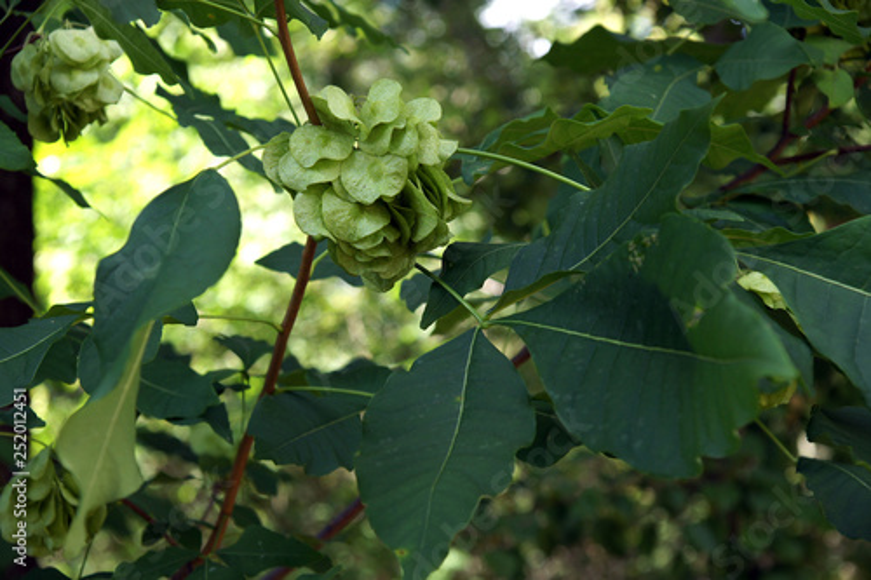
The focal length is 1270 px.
Q1. In the real world, how long is the leaf stem seen at (x=523, y=166)? No need to be exact.
A1. 5 centimeters.

Q2. Grasp planning: width of the large green leaf seen at (x=657, y=350)? No need to be exact.
A2. 7 centimeters.

Q3. Would you mind estimating how wide the wafer ash fruit seen at (x=370, y=180) is? No need to be exact.
A3. 6 centimeters.

